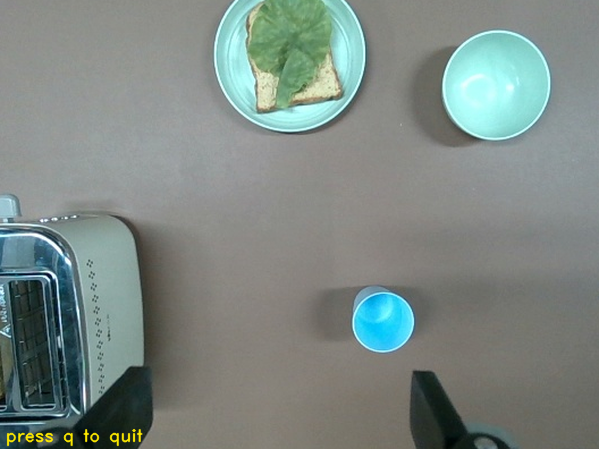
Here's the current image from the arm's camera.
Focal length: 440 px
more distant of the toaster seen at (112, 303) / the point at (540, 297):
the point at (540, 297)
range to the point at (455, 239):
61.7 cm
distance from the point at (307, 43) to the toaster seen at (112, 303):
40.8 cm
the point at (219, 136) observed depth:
61.5 cm
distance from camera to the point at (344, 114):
60.7 cm
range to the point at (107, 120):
61.8 cm
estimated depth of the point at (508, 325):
62.5 cm
